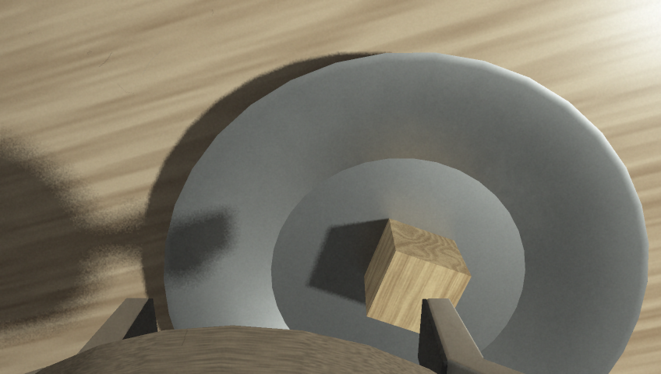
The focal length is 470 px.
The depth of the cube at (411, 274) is 6.8 inches.
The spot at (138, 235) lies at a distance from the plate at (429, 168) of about 5.1 inches.
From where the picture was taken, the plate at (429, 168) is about 7.5 inches away.
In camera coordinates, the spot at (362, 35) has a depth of 7.0 inches.
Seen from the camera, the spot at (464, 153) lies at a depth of 7.3 inches.
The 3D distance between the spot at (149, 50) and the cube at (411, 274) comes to 5.2 inches.
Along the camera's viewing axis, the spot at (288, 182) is 7.5 inches out.
